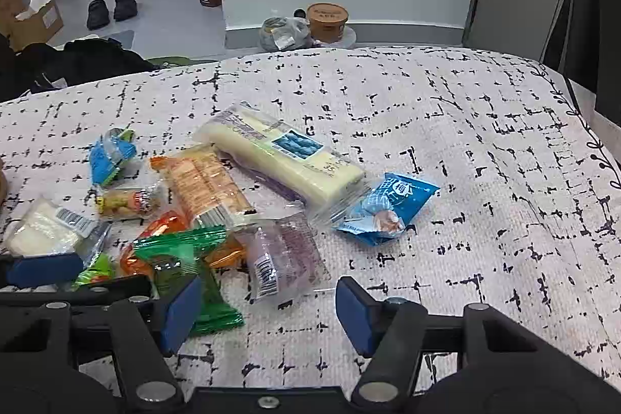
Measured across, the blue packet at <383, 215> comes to 3.0 centimeters.
